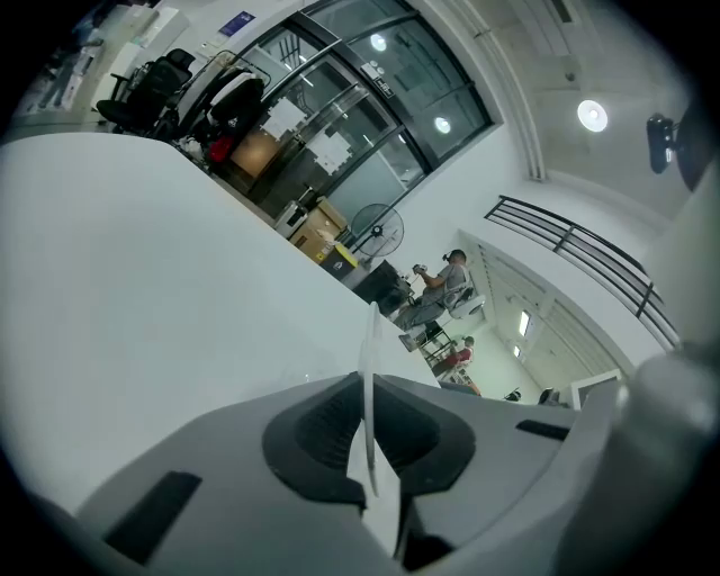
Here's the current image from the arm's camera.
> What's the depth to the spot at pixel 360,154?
2.19 m
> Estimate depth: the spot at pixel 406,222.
2.68 m
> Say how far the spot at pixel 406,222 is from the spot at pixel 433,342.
3.50 m
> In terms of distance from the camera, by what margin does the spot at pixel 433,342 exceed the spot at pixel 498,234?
2.21 m
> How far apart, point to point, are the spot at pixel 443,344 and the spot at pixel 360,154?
5.03 m
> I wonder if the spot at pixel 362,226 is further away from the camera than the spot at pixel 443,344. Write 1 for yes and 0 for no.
0
